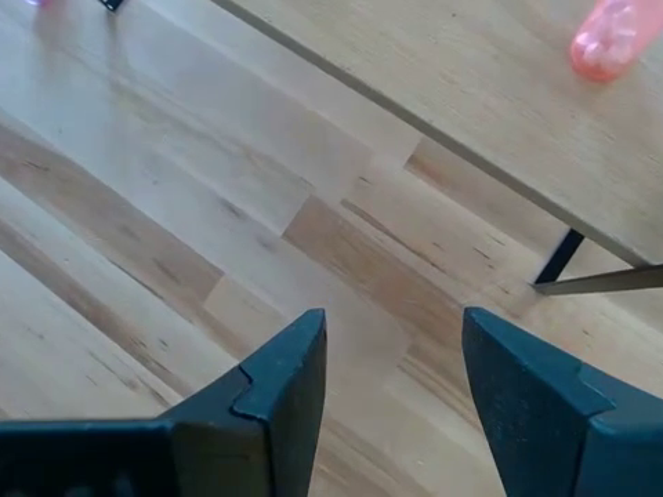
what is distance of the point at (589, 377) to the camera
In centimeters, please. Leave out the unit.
6.8
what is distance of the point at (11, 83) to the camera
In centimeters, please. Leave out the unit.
37.9
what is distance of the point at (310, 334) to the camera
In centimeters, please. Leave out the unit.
8.9
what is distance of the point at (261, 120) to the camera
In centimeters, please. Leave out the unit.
34.0
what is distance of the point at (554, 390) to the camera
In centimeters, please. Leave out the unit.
6.5
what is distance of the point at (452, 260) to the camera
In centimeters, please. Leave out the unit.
30.6
